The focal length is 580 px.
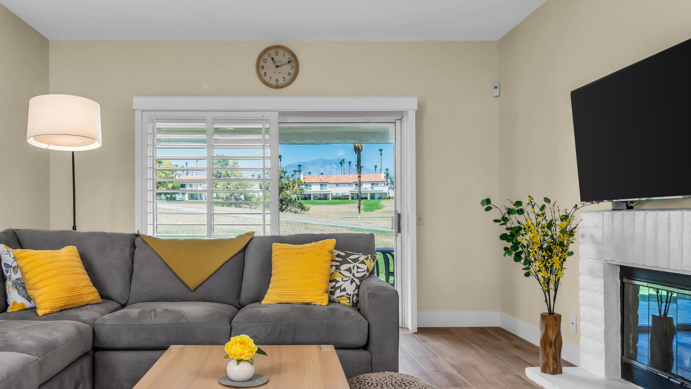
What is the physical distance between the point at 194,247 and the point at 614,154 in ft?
8.29

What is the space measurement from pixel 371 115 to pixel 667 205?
2687mm

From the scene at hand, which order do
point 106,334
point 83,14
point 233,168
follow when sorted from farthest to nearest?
point 233,168 > point 83,14 > point 106,334

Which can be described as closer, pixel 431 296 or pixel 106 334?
pixel 106 334

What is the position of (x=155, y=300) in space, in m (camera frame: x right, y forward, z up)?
(-1.21, 3.51, -0.67)

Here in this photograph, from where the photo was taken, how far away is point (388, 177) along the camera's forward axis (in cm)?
565

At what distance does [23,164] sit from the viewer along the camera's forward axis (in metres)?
4.29

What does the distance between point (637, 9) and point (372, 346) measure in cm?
238

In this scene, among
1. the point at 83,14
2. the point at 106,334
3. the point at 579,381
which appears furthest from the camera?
the point at 83,14

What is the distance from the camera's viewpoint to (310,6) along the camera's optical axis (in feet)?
14.4

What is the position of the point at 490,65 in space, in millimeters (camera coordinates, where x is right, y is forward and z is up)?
(1268, 5465, 1154)

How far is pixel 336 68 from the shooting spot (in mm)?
5237

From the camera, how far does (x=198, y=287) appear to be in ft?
11.7

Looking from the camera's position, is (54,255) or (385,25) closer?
(54,255)

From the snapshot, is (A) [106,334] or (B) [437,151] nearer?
(A) [106,334]

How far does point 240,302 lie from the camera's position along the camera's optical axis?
11.8 feet

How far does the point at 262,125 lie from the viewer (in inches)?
202

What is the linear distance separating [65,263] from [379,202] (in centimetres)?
317

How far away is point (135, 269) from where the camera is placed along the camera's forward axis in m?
3.60

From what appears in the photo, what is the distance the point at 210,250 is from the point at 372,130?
244 cm

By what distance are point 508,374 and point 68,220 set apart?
374cm

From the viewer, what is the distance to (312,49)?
5.20 metres

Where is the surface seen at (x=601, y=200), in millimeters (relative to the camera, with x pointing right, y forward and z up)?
(1452, 3581, -38)
